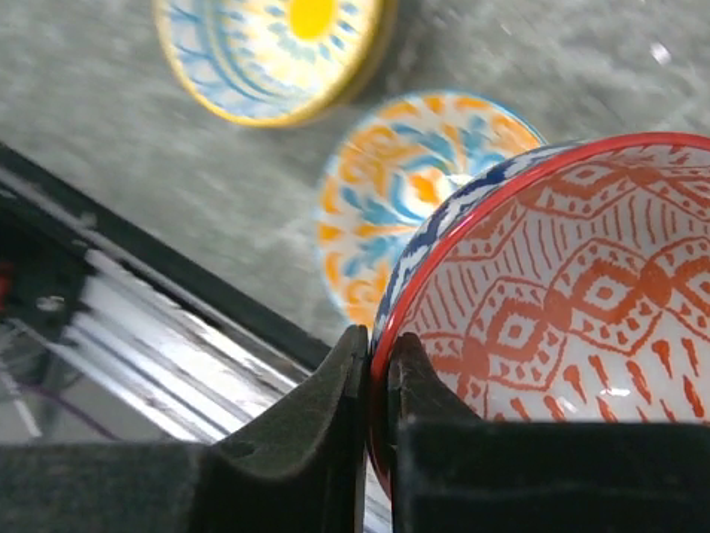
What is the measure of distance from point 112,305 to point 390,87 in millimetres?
250

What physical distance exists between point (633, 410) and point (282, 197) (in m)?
0.245

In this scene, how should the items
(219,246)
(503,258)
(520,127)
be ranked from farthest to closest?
1. (219,246)
2. (520,127)
3. (503,258)

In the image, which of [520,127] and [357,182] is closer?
[520,127]

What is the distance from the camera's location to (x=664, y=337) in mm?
166

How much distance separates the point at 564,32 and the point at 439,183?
97 mm

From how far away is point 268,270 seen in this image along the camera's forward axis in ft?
1.219

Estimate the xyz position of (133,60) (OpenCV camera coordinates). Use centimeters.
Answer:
(-14.1, -13.2, 38.8)

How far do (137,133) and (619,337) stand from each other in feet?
1.096

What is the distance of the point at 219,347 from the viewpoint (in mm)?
396

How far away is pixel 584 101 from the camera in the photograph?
0.283 m

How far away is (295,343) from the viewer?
1.245 ft

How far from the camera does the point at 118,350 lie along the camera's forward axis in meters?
0.430

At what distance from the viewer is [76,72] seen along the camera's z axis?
40.8 cm

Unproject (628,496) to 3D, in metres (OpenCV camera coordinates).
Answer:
(0.015, 0.013, 0.031)

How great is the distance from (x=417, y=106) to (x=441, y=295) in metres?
0.124

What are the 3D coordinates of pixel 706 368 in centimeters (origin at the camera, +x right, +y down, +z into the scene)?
(10.3, 3.0, 16.2)

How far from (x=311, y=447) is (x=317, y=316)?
289 mm

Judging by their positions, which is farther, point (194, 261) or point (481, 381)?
point (194, 261)

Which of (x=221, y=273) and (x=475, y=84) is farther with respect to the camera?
(x=221, y=273)

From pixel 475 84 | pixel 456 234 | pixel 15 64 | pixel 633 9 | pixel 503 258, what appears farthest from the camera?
pixel 15 64

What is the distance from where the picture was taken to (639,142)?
127 mm

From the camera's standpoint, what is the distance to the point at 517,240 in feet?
0.530
